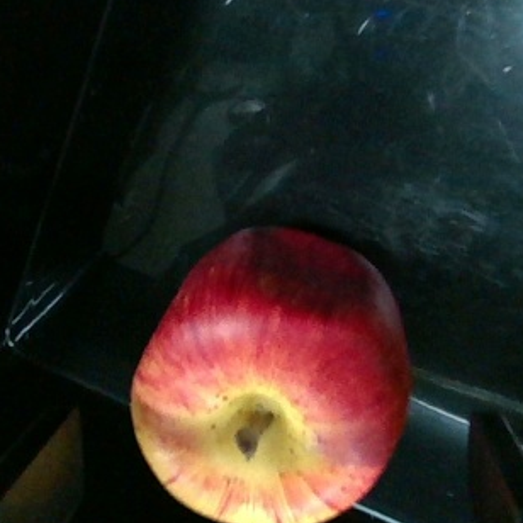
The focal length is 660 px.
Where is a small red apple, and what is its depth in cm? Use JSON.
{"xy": [274, 376], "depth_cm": 14.2}
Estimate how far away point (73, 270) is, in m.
0.212
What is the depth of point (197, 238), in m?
0.205
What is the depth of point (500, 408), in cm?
21.1
